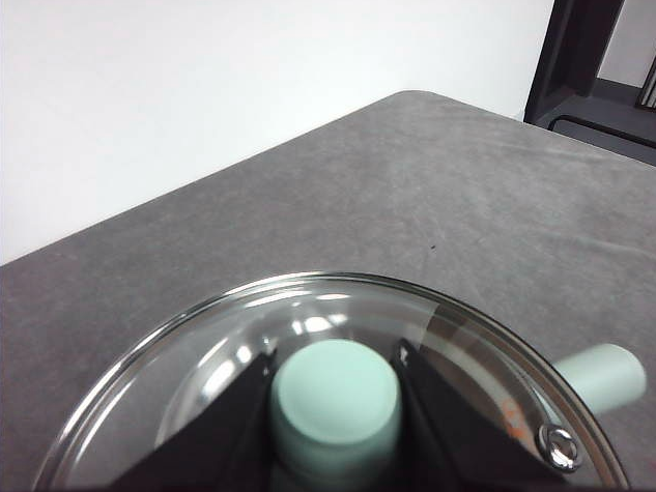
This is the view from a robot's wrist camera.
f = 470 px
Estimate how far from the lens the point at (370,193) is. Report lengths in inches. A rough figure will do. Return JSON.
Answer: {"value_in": 23}
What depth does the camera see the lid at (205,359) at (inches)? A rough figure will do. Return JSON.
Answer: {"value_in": 6}
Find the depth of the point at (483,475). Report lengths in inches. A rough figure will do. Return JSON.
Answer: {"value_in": 3}
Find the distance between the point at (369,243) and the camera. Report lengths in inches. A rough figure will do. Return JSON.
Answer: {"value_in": 20}
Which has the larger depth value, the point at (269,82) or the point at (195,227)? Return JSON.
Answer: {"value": "point at (269,82)"}
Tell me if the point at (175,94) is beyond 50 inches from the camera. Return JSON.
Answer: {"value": false}
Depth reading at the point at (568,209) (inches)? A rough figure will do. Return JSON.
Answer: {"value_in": 22}
